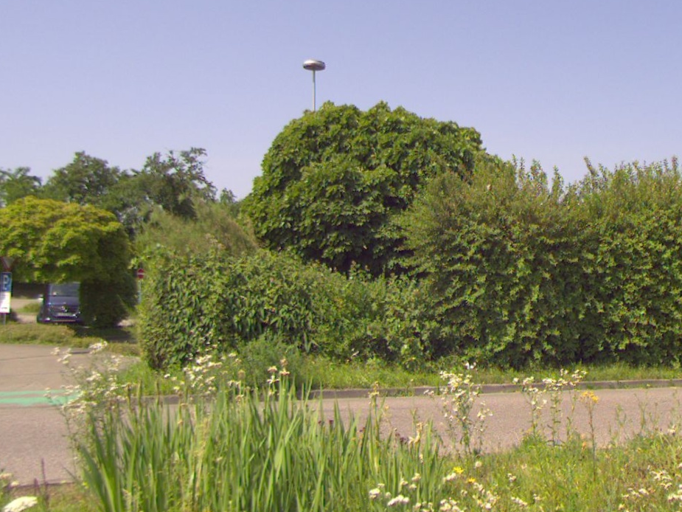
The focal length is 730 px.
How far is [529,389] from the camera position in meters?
10.4

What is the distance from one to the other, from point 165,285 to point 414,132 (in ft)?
18.6

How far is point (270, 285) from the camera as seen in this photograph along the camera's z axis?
39.5 feet

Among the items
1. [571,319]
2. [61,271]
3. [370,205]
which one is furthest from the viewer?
[61,271]

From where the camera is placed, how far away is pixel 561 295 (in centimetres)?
1188

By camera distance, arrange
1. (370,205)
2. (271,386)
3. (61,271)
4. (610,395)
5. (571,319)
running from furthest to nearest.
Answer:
(61,271)
(370,205)
(571,319)
(271,386)
(610,395)

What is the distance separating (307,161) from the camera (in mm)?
14864

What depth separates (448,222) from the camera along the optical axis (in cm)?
1204

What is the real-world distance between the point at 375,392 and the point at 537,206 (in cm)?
408

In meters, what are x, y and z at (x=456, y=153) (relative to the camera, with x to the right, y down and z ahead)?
(2.42, -2.08, 15.10)

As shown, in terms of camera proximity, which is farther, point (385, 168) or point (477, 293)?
point (385, 168)

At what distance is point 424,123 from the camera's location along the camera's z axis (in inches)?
586

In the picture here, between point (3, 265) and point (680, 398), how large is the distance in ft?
69.6

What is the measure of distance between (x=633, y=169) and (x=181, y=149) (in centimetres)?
7252

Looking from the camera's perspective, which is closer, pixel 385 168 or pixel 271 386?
pixel 271 386

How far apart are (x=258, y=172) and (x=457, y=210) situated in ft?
16.7

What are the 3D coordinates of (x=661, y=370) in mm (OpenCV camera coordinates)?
(5315, 1835, 11412)

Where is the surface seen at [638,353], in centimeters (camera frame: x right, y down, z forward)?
(516, 162, 1203)

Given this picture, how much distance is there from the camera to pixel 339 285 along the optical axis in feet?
40.4

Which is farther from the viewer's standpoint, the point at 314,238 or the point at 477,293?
the point at 314,238

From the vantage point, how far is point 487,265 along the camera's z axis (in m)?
11.6

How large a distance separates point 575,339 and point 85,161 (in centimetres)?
7893

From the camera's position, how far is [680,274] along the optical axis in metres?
12.0
